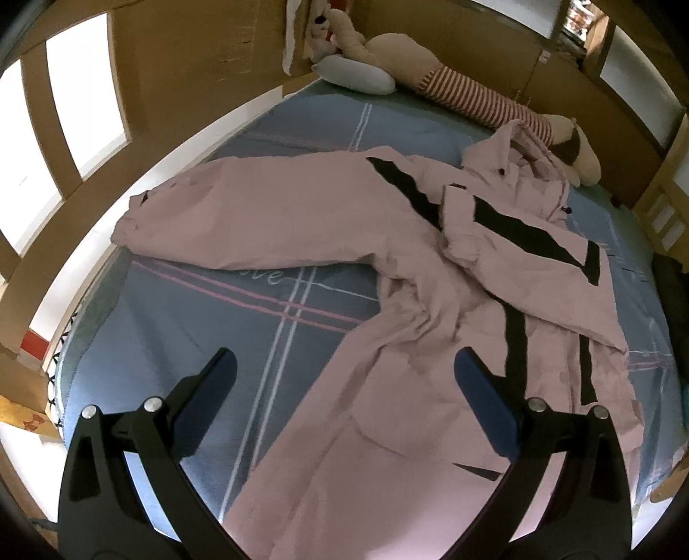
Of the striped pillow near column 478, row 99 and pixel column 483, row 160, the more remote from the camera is the striped pillow near column 478, row 99.
